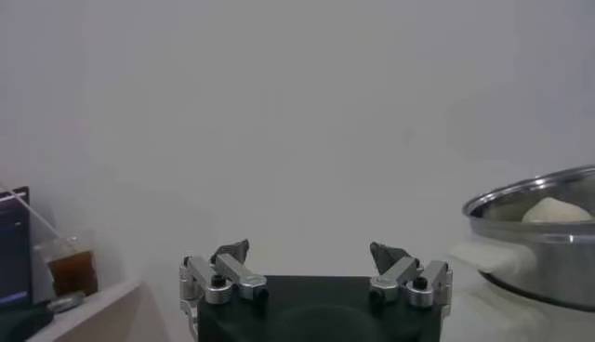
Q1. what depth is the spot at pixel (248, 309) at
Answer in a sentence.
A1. The estimated depth of the spot at pixel (248, 309) from the camera is 13.9 centimeters.

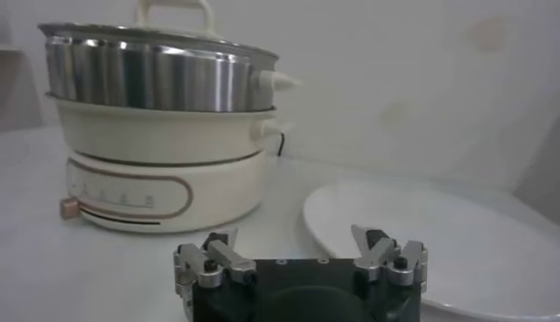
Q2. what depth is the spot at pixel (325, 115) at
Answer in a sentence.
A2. The estimated depth of the spot at pixel (325, 115) from the camera is 69.4 centimeters.

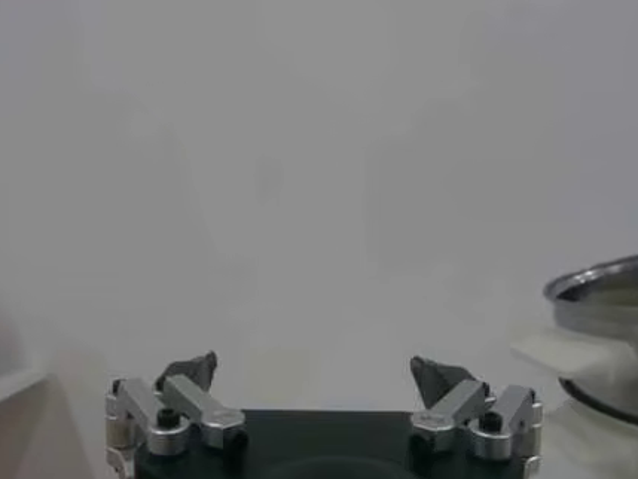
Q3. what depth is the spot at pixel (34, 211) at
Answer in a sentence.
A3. The estimated depth of the spot at pixel (34, 211) from the camera is 66.5 centimeters.

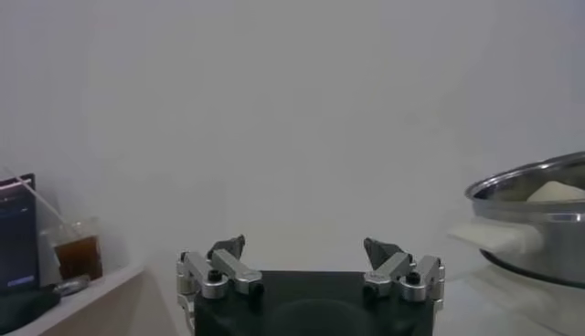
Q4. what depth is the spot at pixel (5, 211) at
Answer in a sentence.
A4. The estimated depth of the spot at pixel (5, 211) from the camera is 62.1 centimeters.

